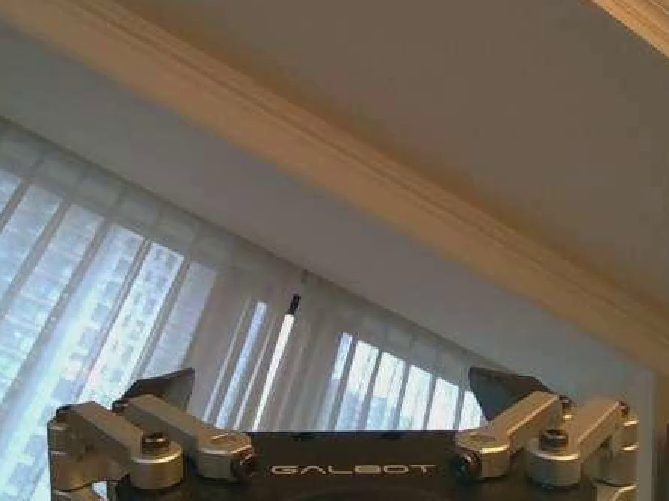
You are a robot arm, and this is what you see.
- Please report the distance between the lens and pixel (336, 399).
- 290 centimetres
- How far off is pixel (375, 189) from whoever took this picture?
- 214 centimetres
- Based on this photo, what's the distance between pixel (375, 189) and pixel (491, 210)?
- 46 centimetres
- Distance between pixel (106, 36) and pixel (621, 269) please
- 204 centimetres
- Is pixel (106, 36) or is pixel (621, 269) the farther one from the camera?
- pixel (621, 269)
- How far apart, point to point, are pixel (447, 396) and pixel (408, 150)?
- 162 centimetres
